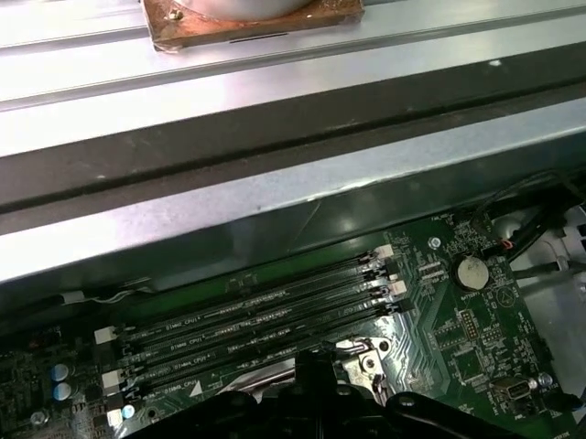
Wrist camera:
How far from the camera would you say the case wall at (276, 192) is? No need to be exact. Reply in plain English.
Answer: The camera sees the case wall at (276, 192) at a depth of 6 cm.
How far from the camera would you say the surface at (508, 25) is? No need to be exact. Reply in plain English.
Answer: The camera sees the surface at (508, 25) at a depth of 30 cm.
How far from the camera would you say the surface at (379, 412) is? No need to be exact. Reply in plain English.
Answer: The camera sees the surface at (379, 412) at a depth of 11 cm.
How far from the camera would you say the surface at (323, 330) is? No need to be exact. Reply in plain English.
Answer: The camera sees the surface at (323, 330) at a depth of 20 cm.
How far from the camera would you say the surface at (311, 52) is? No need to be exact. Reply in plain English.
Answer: The camera sees the surface at (311, 52) at a depth of 27 cm.
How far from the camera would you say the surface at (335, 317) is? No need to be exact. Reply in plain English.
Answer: The camera sees the surface at (335, 317) at a depth of 20 cm.
